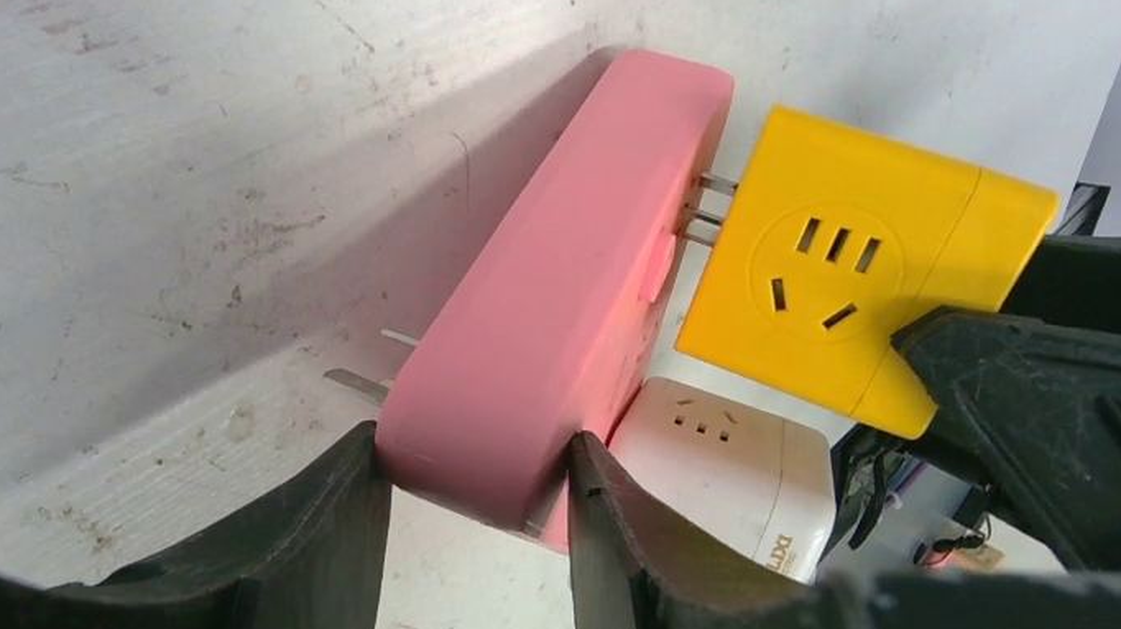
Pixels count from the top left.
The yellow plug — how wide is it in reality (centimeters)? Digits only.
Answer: 5.0
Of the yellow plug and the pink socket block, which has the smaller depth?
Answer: pink socket block
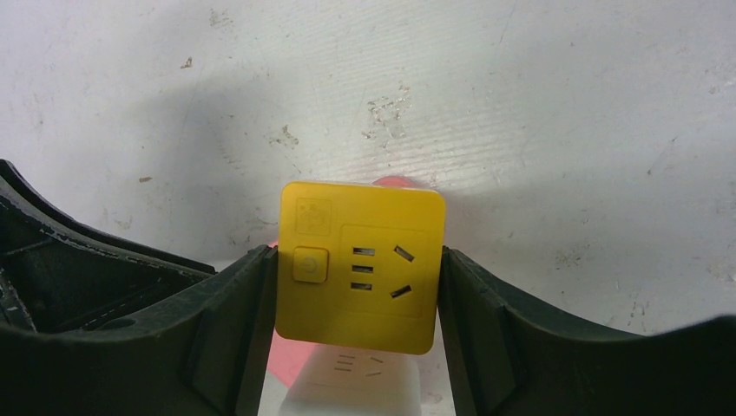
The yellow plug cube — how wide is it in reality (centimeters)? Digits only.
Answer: 5.6
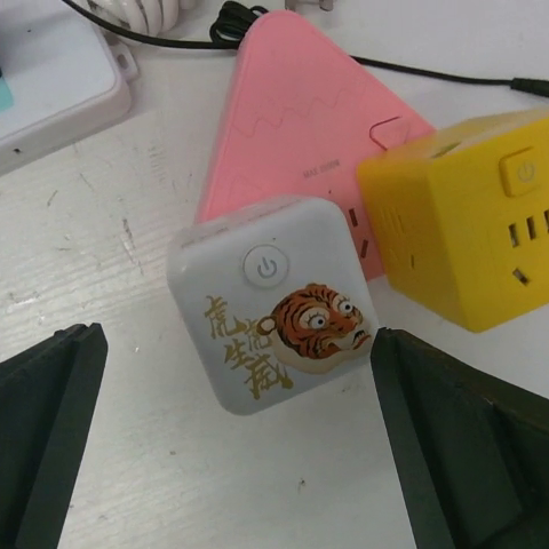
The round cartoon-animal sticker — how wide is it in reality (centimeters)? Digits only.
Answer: 2.9
